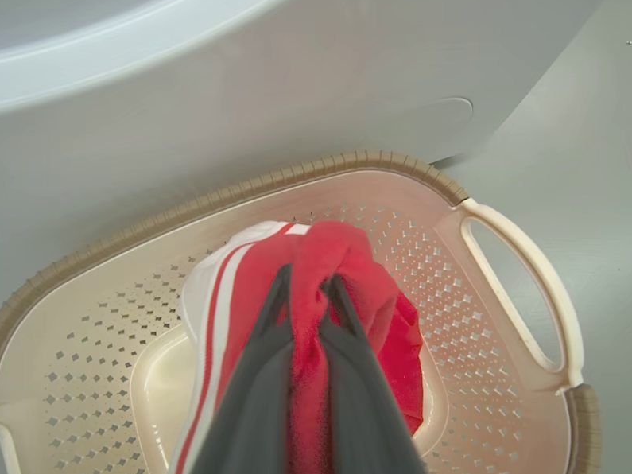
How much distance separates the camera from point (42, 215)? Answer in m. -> 0.205 meters
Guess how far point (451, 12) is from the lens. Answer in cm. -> 20.2 centimeters
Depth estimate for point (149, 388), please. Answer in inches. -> 11.5 inches
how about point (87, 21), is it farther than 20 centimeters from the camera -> no
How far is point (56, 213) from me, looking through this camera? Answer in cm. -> 20.8 centimeters
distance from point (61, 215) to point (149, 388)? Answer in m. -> 0.150 meters
